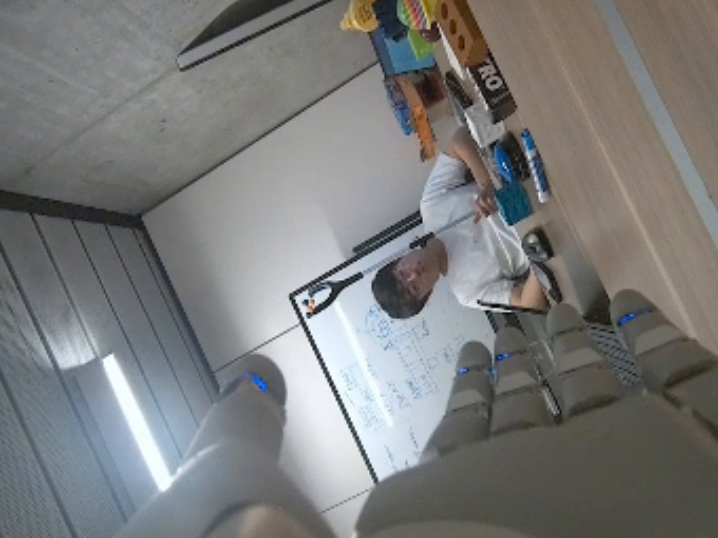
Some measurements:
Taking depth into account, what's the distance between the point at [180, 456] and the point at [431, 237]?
About 1.35 meters
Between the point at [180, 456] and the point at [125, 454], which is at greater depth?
The point at [180, 456]
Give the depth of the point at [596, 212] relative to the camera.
About 0.43 meters
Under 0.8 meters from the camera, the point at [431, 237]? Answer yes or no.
No
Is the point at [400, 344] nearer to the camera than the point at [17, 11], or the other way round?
The point at [17, 11]
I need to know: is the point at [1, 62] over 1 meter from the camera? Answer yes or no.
Yes
